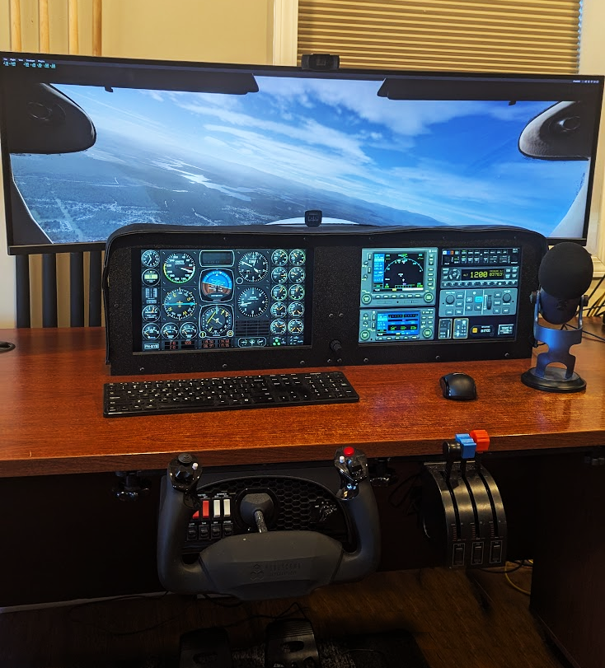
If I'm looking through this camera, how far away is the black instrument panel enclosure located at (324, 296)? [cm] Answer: 215.8 centimetres.
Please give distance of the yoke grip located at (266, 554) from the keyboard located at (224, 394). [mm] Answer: 472 millimetres.
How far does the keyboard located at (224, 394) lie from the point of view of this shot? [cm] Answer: 199.0 centimetres.
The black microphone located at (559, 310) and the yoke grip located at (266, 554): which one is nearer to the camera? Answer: The yoke grip.
